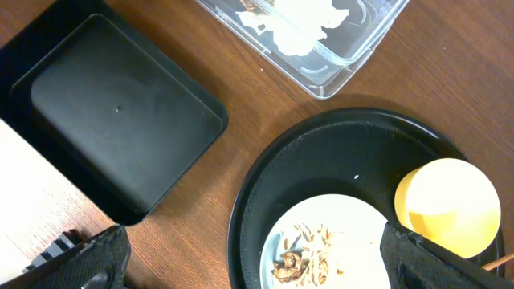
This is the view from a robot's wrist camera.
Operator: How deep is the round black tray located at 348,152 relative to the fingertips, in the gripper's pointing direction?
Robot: The forward offset of the round black tray from the gripper's fingertips along the gripper's axis is 25.3 centimeters.
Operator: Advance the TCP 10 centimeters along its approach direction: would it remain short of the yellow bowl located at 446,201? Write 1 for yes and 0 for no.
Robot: 1
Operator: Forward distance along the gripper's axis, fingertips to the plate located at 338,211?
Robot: The approach depth from the fingertips to the plate located at 338,211 is about 20.1 centimeters.
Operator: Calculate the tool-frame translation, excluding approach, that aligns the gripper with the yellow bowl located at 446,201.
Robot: In the gripper frame, pointing the fingers straight at the yellow bowl located at 446,201 calls for a shift of 25.9 centimeters right and 15.3 centimeters down.
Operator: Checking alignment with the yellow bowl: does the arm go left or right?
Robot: The yellow bowl lies to the gripper's right.
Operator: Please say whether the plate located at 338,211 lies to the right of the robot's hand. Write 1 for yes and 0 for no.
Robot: 1
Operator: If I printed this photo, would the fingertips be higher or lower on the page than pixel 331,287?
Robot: The fingertips are higher in the photo.
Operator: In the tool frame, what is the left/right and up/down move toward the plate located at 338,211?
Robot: Aligning the claw with the plate located at 338,211 in the tool frame takes 10.7 centimeters right and 15.9 centimeters down.
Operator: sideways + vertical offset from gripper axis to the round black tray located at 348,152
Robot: To center the round black tray located at 348,152 on the tool axis, the gripper moves 12.8 centimeters right and 9.7 centimeters down.
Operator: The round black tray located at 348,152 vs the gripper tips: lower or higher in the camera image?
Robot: The round black tray located at 348,152 is higher in the camera image.
